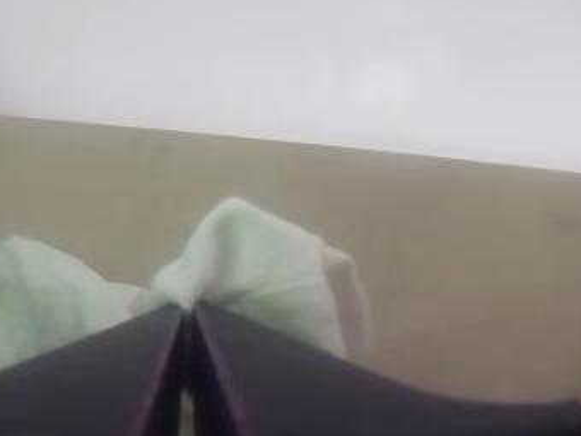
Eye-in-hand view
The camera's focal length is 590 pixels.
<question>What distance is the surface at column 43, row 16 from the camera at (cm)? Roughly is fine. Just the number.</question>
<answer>53</answer>
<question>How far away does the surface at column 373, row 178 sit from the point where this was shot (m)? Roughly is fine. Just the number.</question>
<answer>0.40</answer>
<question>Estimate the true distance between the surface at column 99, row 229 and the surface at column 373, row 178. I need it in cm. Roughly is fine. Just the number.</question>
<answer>20</answer>
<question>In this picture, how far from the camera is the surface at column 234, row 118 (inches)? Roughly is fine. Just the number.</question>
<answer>23</answer>
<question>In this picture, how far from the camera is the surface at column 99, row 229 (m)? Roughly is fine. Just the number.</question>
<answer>0.41</answer>
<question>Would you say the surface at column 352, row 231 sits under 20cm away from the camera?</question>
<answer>No.</answer>
